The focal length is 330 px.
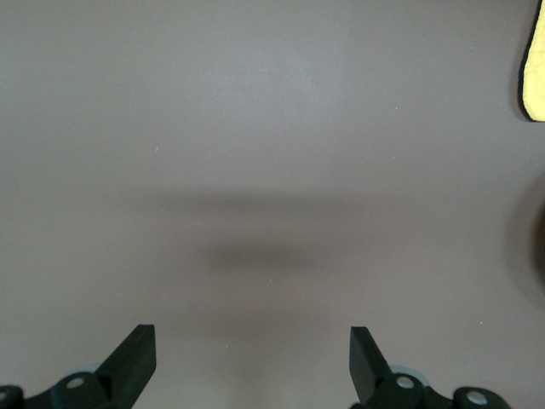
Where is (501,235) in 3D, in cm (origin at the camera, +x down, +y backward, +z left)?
(4.6, -54.9, -38.1)

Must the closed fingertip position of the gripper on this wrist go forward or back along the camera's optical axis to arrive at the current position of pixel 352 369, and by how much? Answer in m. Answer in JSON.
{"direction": "back", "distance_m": 0.022}

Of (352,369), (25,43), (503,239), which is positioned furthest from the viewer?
(503,239)

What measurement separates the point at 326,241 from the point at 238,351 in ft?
0.83

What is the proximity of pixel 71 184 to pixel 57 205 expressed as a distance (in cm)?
4.4

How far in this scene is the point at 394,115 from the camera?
50.2cm

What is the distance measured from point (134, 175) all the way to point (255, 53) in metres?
0.26

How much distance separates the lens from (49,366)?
0.58 meters

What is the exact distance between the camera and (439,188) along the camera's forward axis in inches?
20.83

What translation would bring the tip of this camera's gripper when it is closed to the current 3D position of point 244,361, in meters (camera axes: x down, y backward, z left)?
(0.213, -0.424, 0.044)

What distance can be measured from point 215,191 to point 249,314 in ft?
0.72

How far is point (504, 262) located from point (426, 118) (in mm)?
285

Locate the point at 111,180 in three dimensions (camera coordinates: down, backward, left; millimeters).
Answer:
(-44, -512, 255)

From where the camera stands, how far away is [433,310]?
576 mm

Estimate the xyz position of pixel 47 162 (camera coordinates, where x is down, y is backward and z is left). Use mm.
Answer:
(-71, -505, 352)

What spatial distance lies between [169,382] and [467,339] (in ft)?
1.79

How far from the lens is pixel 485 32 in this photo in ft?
1.57

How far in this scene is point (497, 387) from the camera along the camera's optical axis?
24.18 inches

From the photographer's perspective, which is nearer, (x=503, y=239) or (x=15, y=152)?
(x=15, y=152)

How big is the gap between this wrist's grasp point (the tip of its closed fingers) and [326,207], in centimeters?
38.3

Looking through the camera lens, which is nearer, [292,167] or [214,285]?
[292,167]

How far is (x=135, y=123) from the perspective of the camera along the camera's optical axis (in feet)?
1.62

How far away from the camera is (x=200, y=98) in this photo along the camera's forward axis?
48.9 cm

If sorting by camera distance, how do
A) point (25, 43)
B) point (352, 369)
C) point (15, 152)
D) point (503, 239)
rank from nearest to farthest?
point (352, 369)
point (25, 43)
point (15, 152)
point (503, 239)

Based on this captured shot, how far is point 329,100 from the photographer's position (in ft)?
1.62

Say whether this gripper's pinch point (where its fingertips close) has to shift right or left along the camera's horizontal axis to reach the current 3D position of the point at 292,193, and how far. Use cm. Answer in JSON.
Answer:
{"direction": "right", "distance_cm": 3.8}

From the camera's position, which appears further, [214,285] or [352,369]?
[214,285]
